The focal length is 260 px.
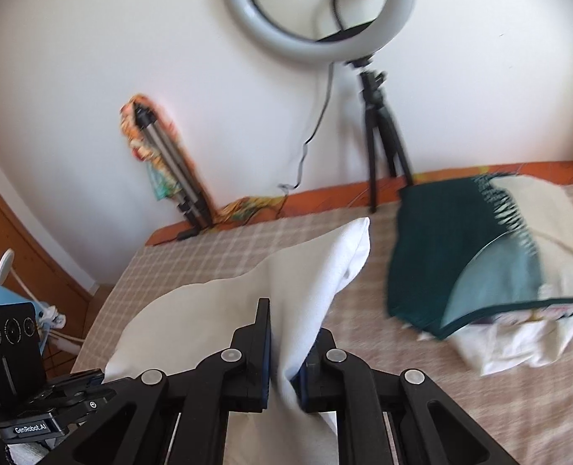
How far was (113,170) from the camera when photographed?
59.2cm

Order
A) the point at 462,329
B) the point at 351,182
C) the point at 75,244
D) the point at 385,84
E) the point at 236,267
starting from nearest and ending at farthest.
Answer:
the point at 462,329
the point at 385,84
the point at 236,267
the point at 351,182
the point at 75,244

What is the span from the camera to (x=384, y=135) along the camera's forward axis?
0.314 m

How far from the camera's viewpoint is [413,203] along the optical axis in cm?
27.4

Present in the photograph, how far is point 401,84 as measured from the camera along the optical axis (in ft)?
1.021

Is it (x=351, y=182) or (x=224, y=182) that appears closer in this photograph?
(x=351, y=182)

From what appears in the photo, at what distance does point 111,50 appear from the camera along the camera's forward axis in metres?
0.334

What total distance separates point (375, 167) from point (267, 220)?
22.6 cm

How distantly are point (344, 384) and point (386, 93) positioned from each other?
393 mm

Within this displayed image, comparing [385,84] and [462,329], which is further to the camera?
[385,84]

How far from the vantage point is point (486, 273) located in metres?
0.171

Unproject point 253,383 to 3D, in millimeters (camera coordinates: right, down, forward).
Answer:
(-9, 44, 66)

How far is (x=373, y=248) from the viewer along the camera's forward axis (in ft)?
1.064

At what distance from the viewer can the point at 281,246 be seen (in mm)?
408

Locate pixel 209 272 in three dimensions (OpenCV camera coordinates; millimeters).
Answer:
(-136, 71, 436)

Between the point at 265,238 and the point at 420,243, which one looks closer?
the point at 420,243

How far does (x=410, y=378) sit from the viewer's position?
0.061 meters

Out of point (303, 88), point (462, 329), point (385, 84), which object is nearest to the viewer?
point (462, 329)

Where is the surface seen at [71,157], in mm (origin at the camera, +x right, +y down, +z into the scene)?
(-696, -252, 591)

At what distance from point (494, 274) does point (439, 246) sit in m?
0.063

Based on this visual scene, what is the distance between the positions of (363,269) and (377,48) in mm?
270

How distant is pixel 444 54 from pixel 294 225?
37.4cm

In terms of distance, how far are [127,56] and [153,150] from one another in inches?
8.59
